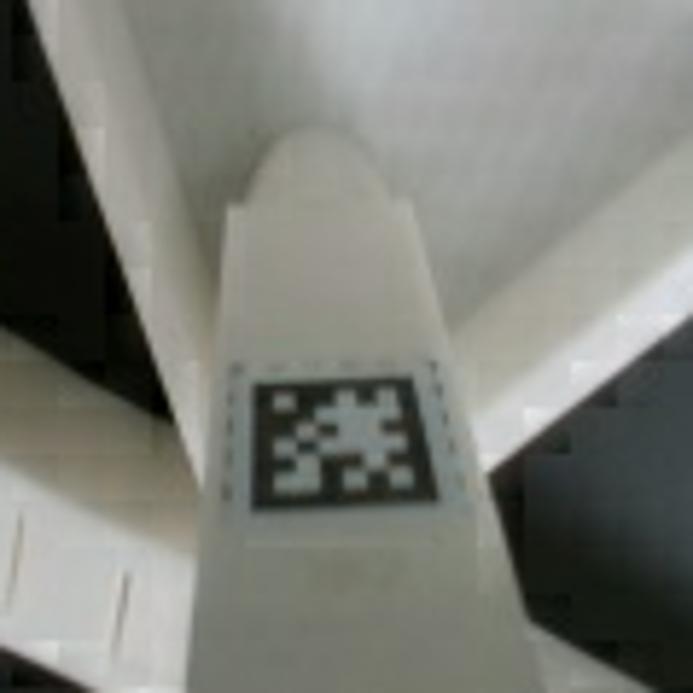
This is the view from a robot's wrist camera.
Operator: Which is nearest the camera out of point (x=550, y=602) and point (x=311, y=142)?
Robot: Point (x=311, y=142)
